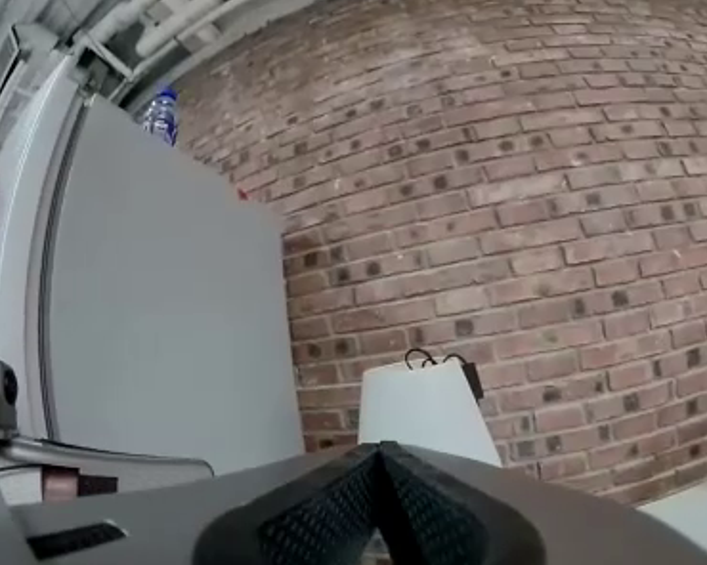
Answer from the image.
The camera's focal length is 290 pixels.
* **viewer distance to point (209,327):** 43.8 cm.
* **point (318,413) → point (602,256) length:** 76.0 cm.
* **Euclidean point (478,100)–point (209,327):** 81.2 cm.
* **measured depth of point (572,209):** 54.0 cm.
